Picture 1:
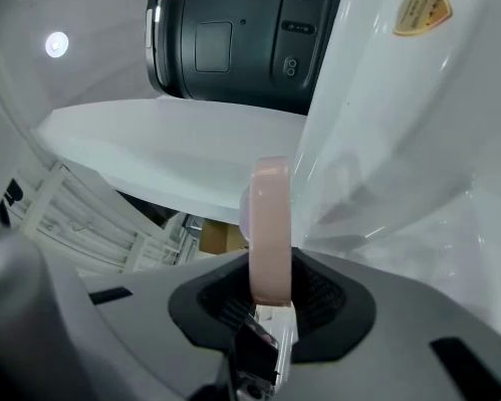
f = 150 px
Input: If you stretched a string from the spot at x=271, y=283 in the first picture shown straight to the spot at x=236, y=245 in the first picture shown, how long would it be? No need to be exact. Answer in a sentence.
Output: The spot at x=236, y=245 in the first picture shown lies at a distance from the spot at x=271, y=283 in the first picture shown of about 141 centimeters.
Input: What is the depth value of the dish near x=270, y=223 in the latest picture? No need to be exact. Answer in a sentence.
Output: In camera coordinates, the dish near x=270, y=223 in the latest picture has a depth of 9 centimeters.
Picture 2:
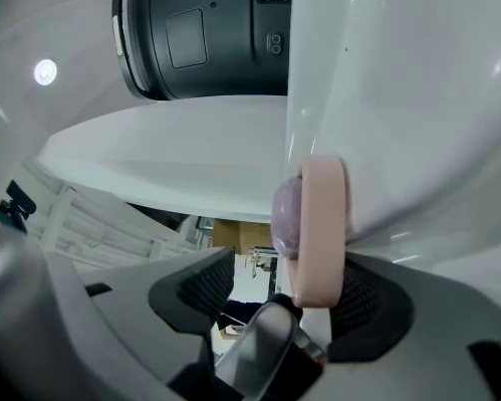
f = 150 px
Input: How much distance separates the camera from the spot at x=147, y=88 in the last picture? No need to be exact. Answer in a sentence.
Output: From where the picture was taken, the spot at x=147, y=88 in the last picture is about 40 centimeters away.
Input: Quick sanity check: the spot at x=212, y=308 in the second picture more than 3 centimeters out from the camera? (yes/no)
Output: Yes
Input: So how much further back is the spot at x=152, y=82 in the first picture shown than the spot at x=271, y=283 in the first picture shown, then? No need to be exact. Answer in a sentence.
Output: Taking the spot at x=271, y=283 in the first picture shown as the reference, the spot at x=152, y=82 in the first picture shown is farther away by 31 centimeters.
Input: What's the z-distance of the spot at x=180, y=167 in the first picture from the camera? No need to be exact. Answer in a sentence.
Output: By my estimate, the spot at x=180, y=167 in the first picture is 35 centimeters from the camera.
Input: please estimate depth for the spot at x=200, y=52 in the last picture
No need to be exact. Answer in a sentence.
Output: The camera's distance to the spot at x=200, y=52 in the last picture comes out to 29 centimeters.
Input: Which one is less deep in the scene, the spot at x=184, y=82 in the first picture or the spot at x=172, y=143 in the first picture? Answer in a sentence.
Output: Looking at the spot at x=184, y=82 in the first picture and the spot at x=172, y=143 in the first picture, the camera sits closer to the spot at x=172, y=143 in the first picture.
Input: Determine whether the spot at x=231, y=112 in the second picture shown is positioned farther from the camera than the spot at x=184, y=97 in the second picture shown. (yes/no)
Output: No
